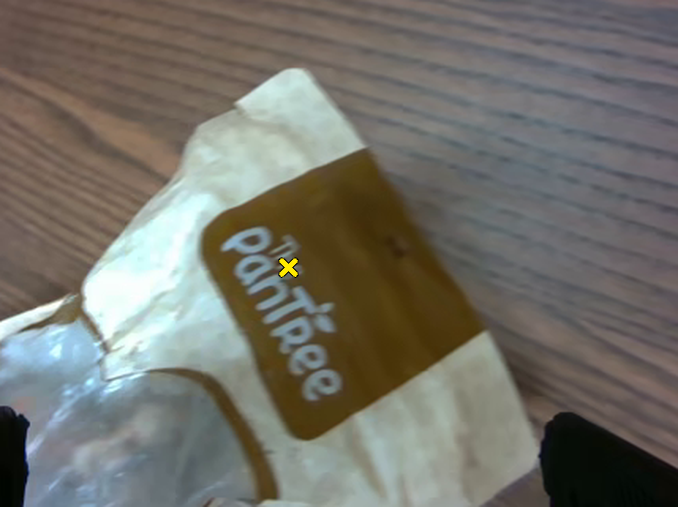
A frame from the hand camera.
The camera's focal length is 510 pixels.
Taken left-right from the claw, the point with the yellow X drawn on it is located 3 millimeters left.
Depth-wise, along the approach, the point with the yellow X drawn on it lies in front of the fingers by 60 millimeters.
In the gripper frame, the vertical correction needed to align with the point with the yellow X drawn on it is 5 millimeters up.
